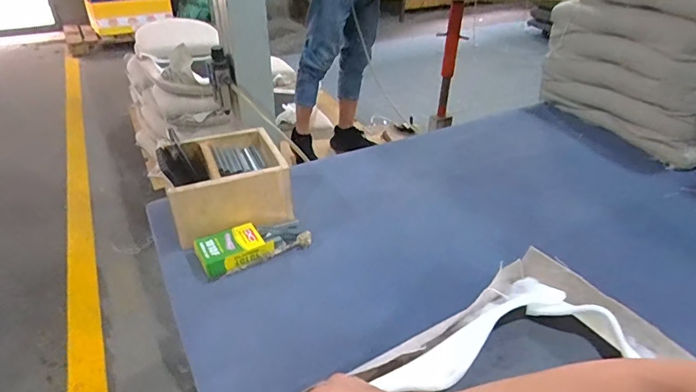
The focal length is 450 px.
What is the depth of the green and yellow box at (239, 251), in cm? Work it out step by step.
Edges: (205, 273), (274, 242)
Actual span ≈ 13.8 cm
Span in the image = sqrt((274 - 205)^2 + (273 - 242)^2) = 76 px
Depth = focal length * actual span / span in the image = 450 * 13.8 / 76 = 81.7 cm
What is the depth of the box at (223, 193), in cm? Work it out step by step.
Edges: (168, 199), (289, 167)
Actual span ≈ 25.2 cm
Span in the image = sqrt((289 - 168)^2 + (199 - 167)^2) = 125 px
Depth = focal length * actual span / span in the image = 450 * 25.2 / 125 = 90.7 cm
